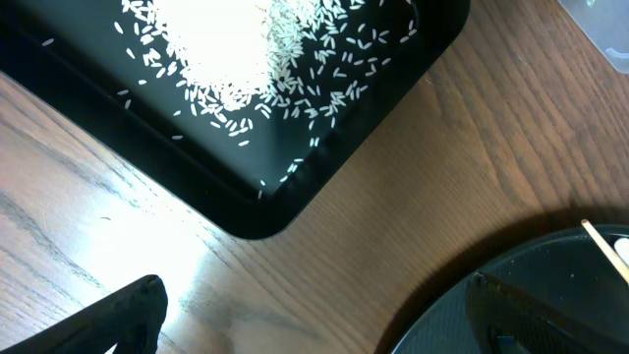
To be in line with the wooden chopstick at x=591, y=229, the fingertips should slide nine inches to the right.
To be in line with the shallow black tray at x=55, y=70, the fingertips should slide six inches to the left.
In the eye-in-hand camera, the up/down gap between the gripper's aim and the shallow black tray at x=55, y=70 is two inches up.
